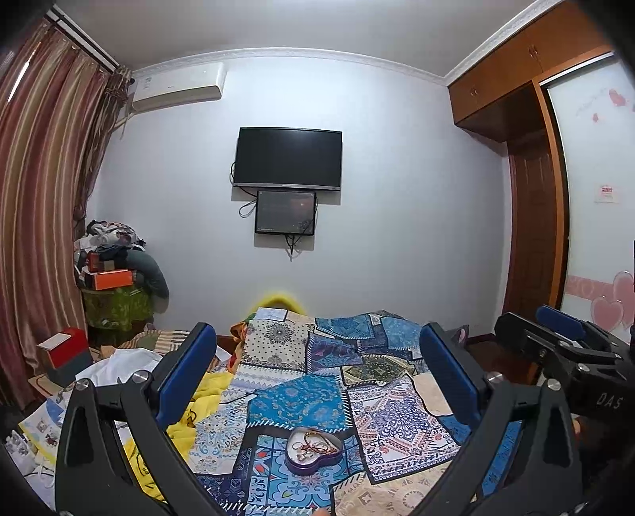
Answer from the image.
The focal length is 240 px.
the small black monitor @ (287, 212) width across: 396 mm.
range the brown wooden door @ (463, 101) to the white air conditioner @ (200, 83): 2168 mm.
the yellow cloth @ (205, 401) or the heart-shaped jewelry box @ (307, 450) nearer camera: The heart-shaped jewelry box.
